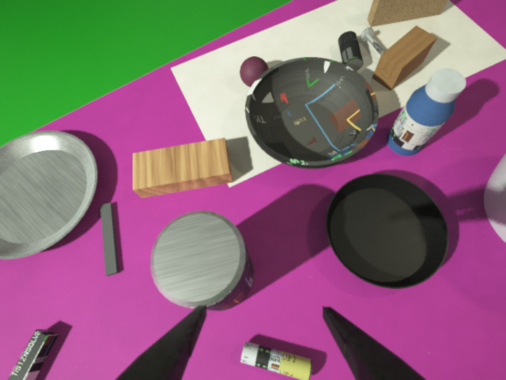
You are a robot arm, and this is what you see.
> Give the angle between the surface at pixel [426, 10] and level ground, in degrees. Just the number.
90
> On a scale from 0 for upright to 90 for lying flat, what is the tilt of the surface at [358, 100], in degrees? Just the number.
35
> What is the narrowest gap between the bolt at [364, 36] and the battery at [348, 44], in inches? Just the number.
0.4
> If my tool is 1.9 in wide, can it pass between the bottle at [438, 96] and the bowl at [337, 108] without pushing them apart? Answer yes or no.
no
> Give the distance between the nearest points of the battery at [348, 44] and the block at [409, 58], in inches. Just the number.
0.7
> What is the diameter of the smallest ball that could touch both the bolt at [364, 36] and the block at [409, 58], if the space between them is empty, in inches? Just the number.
0.5
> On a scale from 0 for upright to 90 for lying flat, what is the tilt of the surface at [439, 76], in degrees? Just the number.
90
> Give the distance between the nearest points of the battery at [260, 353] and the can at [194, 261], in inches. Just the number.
1.3
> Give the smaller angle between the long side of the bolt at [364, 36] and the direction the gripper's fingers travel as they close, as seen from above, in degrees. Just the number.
66
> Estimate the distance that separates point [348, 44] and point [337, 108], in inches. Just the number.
3.7
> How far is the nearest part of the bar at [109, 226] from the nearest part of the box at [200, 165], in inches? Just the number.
1.4
